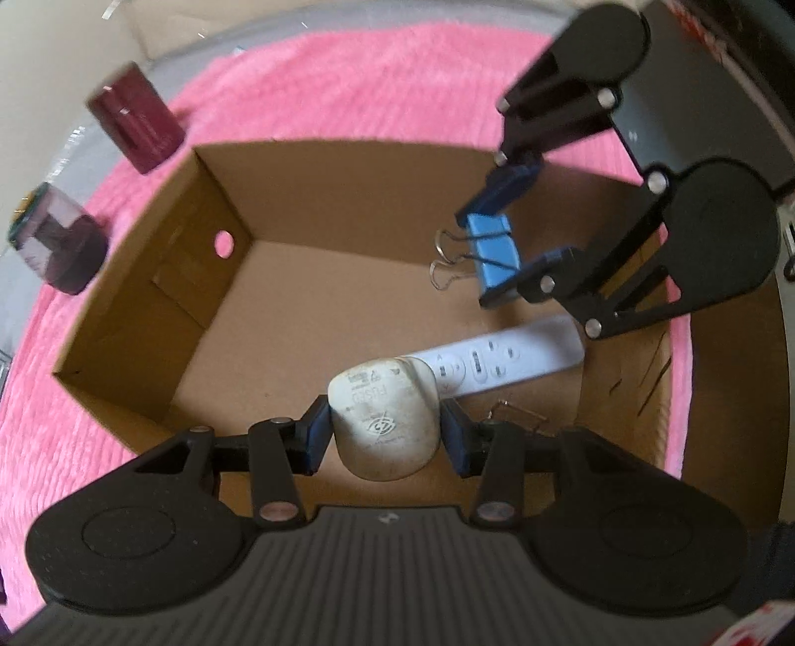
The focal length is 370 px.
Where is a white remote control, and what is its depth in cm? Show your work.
Position in the image: (502, 361)
Edges: (490, 333), (504, 386)
Span in the image = √((504 - 490)² + (386 - 333)²) = 55 px
Physical span ≈ 3.9 cm
Depth = focal length · physical span / span in the image = 370 · 3.9 / 55 = 26.2 cm
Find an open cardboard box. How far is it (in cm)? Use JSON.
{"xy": [149, 279], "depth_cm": 24.3}
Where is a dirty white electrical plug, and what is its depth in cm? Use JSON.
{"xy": [385, 416], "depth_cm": 13.5}
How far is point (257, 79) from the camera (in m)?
0.551
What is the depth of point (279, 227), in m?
0.329
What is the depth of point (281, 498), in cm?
6.3
